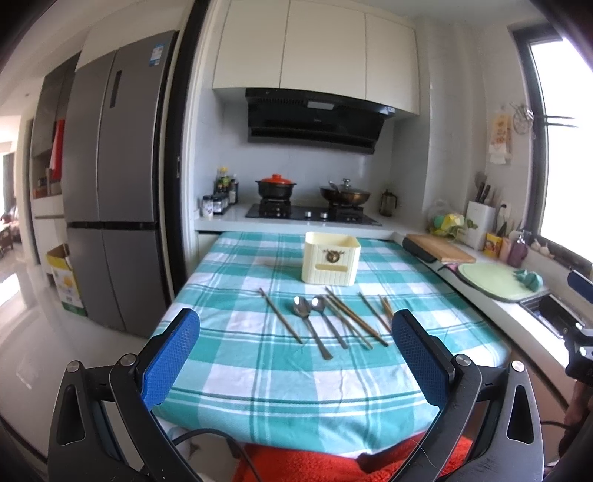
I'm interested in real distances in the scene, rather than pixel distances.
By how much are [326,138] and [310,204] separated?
19.58 inches

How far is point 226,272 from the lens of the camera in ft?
2.287

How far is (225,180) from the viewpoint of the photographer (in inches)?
55.79

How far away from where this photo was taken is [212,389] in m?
0.296

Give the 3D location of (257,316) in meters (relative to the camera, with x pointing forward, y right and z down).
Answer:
(0.508, -0.085, 0.163)

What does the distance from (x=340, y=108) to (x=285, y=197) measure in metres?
0.674

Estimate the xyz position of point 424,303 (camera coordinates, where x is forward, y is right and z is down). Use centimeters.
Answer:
(58.8, 38.9, 17.1)

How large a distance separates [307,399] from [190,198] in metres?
0.962

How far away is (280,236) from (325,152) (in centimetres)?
84.0

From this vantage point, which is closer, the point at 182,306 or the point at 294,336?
the point at 294,336

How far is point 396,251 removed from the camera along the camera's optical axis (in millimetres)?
1014

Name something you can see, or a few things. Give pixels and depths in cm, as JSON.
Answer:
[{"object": "red-lidded pot", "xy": [275, 188], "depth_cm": 127.6}, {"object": "teal checked tablecloth", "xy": [259, 367], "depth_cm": 35.9}, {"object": "fridge", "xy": [114, 185], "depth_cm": 89.9}, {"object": "cream utensil holder", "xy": [330, 262], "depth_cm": 65.1}, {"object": "wok", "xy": [345, 195], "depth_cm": 125.5}, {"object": "stove", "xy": [311, 214], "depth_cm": 131.8}]

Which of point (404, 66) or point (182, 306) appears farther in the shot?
point (404, 66)

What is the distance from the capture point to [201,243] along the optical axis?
43.27 inches

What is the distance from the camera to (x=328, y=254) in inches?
25.28

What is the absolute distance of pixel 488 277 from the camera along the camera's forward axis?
0.586 m

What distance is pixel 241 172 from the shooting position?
1.553 meters

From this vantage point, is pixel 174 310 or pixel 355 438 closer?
pixel 355 438
